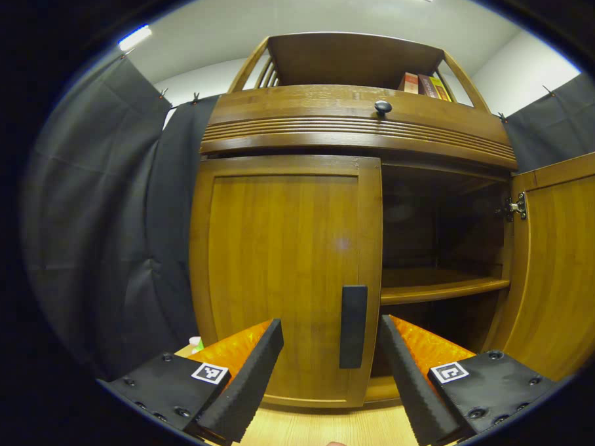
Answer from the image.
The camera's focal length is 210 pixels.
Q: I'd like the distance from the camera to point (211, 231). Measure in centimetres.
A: 30.7 cm
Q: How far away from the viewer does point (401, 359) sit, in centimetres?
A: 7.9 cm
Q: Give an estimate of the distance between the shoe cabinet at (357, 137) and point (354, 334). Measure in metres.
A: 0.307 m
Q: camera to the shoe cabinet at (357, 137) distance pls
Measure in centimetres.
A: 27.1 cm
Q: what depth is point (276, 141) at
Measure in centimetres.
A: 29.0 cm
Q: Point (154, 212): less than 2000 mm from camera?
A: yep
